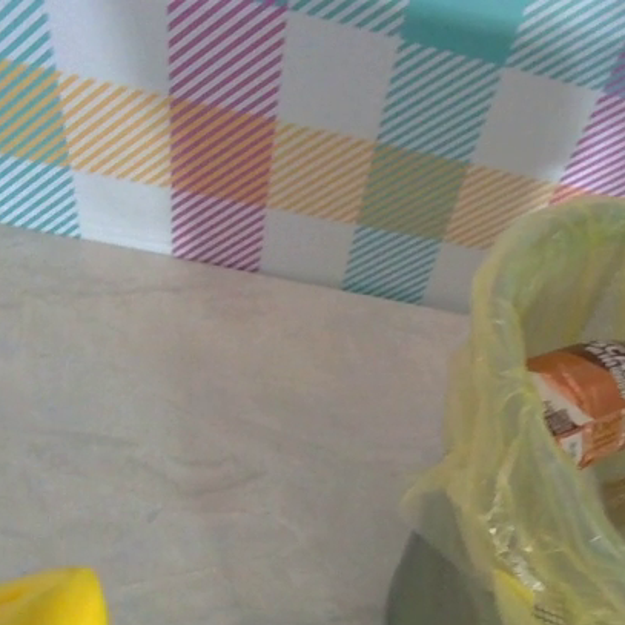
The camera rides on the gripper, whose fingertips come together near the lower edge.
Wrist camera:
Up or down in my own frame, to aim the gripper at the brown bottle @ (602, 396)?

down

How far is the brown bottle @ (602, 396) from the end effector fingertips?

8.1 in

